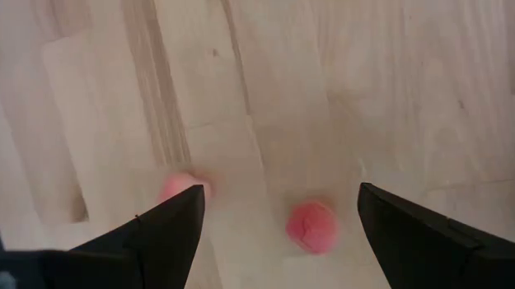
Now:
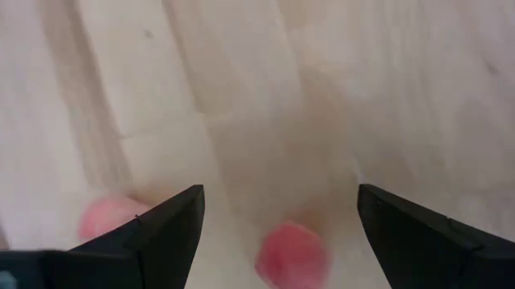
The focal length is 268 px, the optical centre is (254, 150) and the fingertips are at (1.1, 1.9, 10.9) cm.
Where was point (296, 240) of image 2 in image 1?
[317, 213]
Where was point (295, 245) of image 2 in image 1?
[317, 217]
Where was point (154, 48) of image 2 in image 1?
[218, 64]
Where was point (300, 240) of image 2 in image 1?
[319, 213]
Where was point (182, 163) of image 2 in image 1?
[232, 151]
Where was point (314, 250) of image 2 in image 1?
[329, 222]
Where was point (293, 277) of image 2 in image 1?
[315, 237]
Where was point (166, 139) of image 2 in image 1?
[220, 132]
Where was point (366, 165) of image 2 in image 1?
[368, 163]
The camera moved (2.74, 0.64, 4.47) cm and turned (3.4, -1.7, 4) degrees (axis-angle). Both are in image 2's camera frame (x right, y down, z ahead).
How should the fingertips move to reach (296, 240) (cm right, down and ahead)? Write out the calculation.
In image 1: (317, 213)
Lens distortion: small
Without the rotation = (317, 213) rotated by (-3.4, 1.7, -4) degrees = (331, 226)
Shift in x = 331 - 296 = 35 px
Pixels from centre = 331 - 254 = 77 px
Depth = (focal length * move right - pixels from centre * move ahead) / shift = (268 * 2.74 - 77 * 4.47) / 35 = (734.32 - 344.19) / 35 = 390.13 / 35 = 11.1 cm
Right of the camera = (x - centre x) * depth / focal length = (296 - 254) * 11.1 / 268 = 1.7 cm
Down from the camera = (y - centre y) * depth / focal length = (240 - 150) * 11.1 / 268 = 3.7 cm
Offset = (right, down, depth) - fingertips = (1.7, 3.7, 11.1) - (1.1, 1.9, 10.9) = (0.6, 1.8, 0.2) cm
Would the fingertips close on that exact spot? no
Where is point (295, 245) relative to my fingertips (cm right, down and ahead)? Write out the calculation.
In image 1: (317, 217)
Lens distortion: small
Without the rotation = (317, 217) rotated by (-3.4, 1.7, -4) degrees = (332, 230)
Shift in x = 332 - 295 = 37 px
Pixels from centre = 332 - 254 = 78 px
Depth = (focal length * move right - pixels from centre * move ahead) / shift = (268 * 2.74 - 78 * 4.47) / 37 = (734.32 - 348.66) / 37 = 385.66 / 37 = 10.4 cm
Right of the camera = (x - centre x) * depth / focal length = (295 - 254) * 10.4 / 268 = 1.6 cm
Down from the camera = (y - centre y) * depth / focal length = (245 - 150) * 10.4 / 268 = 3.7 cm
Offset = (right, down, depth) - fingertips = (1.6, 3.7, 10.4) - (1.1, 1.9, 10.9) = (0.5, 1.8, -0.5) cm
Would the fingertips close on that exact spot? maybe
